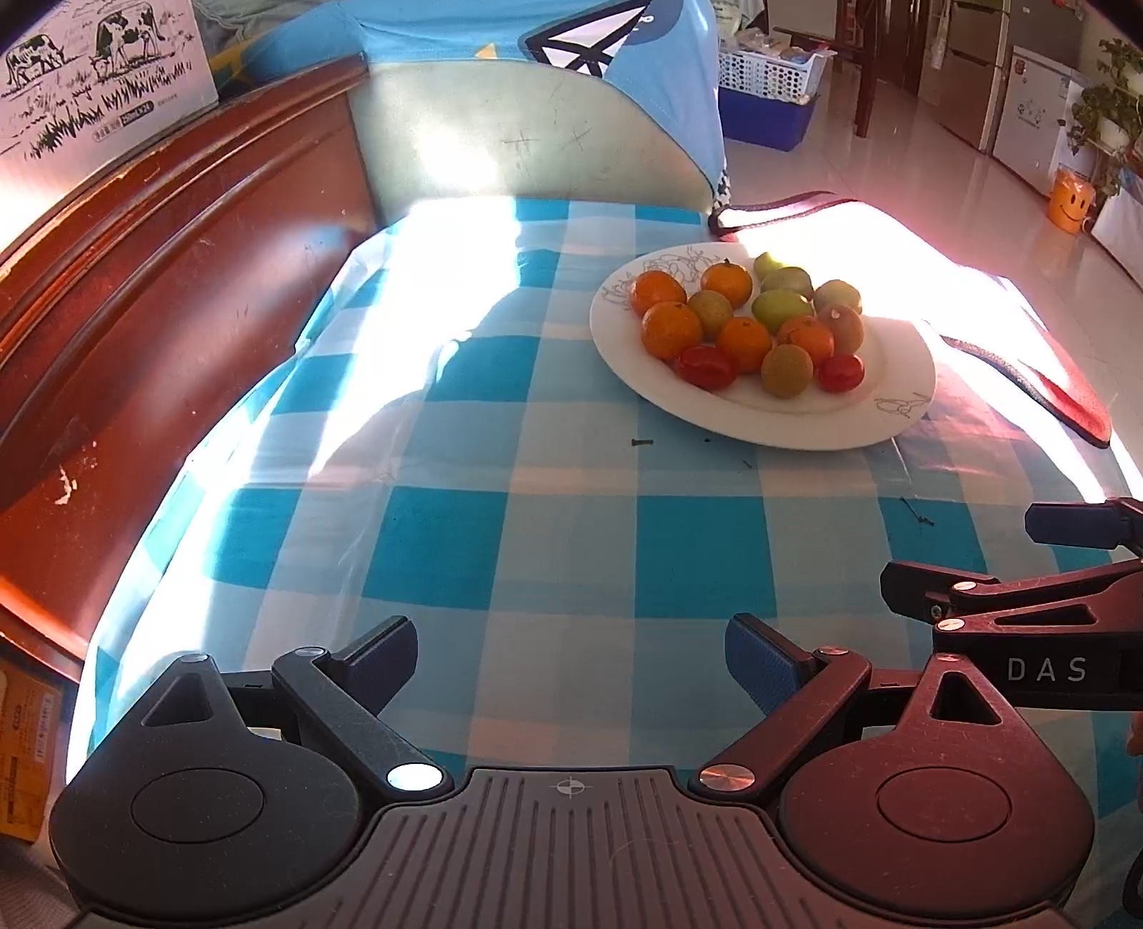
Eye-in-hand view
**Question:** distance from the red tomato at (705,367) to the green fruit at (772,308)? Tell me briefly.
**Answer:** That's roughly 6.8 cm.

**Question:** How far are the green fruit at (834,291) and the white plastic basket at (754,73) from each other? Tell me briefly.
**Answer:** approx 158.6 cm

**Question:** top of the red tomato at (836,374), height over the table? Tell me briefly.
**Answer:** Its top is 2.1 cm up.

